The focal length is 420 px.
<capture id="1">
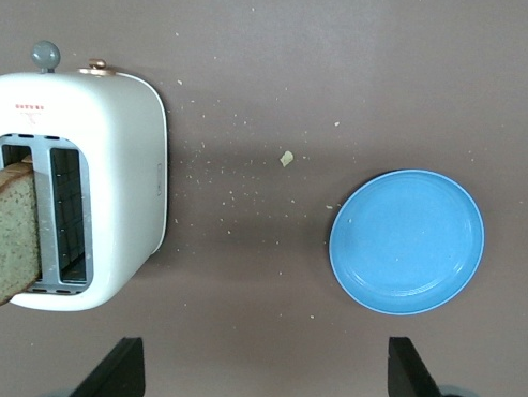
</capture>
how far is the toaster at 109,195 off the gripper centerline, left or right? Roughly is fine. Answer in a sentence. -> The lateral shift required before the jaws line up with the toaster at 109,195 is 153 mm to the left.
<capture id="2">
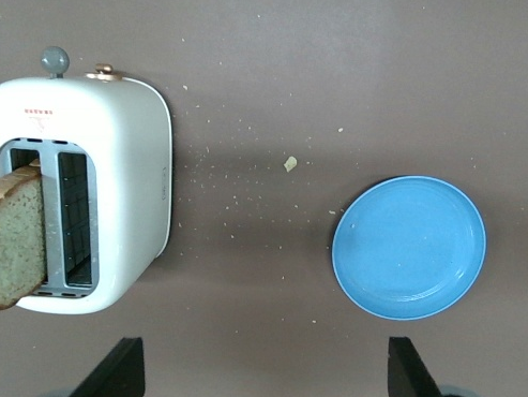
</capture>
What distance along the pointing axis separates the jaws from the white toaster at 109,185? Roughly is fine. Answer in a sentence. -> The gripper's remaining advance to be level with the white toaster at 109,185 is 204 mm.
